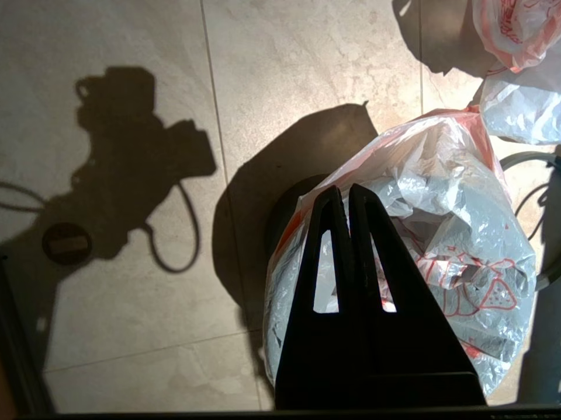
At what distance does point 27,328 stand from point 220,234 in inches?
12.03

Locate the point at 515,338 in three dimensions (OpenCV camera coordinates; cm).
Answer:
(22.2, 12.2, 33.8)

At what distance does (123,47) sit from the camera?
0.515 meters

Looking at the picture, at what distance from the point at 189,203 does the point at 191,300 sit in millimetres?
150

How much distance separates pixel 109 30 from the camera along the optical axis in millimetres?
510

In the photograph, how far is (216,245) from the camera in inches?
22.89

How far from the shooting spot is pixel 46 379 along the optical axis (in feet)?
1.930

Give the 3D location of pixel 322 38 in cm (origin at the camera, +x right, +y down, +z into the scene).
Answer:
(6.0, -24.6, 54.0)

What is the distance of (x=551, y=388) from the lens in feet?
2.461

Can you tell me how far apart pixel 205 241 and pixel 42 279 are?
231 millimetres

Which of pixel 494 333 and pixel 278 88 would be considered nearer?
pixel 494 333

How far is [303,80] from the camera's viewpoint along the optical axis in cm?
54.8

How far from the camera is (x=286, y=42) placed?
1.757 feet

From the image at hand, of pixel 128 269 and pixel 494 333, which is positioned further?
pixel 128 269

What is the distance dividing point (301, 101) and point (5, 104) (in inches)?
15.15

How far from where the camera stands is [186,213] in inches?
22.32

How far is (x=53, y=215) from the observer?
21.49 inches

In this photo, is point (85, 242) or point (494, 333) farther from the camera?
point (85, 242)

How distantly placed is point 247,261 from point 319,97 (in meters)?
0.270

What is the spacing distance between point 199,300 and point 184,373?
0.416ft

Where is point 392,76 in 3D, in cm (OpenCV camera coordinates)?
(16.8, -20.2, 55.9)
